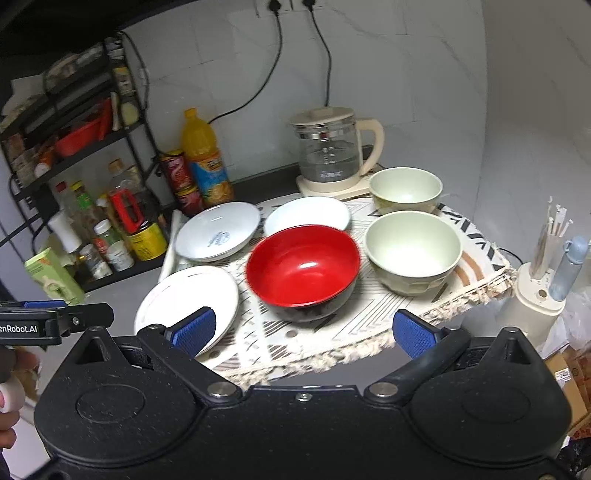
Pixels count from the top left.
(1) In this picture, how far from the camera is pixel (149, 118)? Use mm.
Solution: 562 mm.
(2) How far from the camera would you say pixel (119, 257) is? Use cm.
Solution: 54.4 cm.
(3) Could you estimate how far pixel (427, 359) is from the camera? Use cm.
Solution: 6.8 cm.
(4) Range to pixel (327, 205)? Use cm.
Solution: 58.8 cm.
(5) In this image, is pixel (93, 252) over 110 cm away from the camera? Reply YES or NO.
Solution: NO.
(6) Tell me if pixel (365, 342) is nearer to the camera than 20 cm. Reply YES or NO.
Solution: NO.
